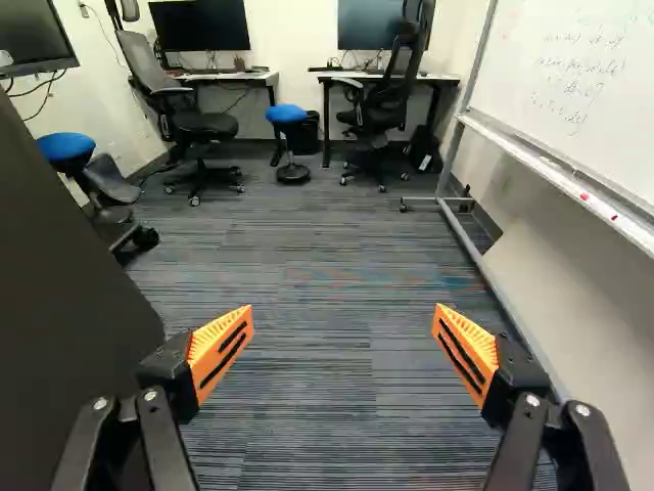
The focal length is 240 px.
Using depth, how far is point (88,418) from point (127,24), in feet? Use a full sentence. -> Point (88,418) and point (127,24) sit about 10.8 ft from each other.
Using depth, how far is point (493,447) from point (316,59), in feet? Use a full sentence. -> Point (493,447) and point (316,59) sit about 10.4 ft from each other.
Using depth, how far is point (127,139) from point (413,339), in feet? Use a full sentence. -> Point (127,139) and point (413,339) sit about 9.2 ft from each other.
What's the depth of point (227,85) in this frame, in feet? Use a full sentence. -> From where the picture was taken, point (227,85) is about 8.4 ft away.
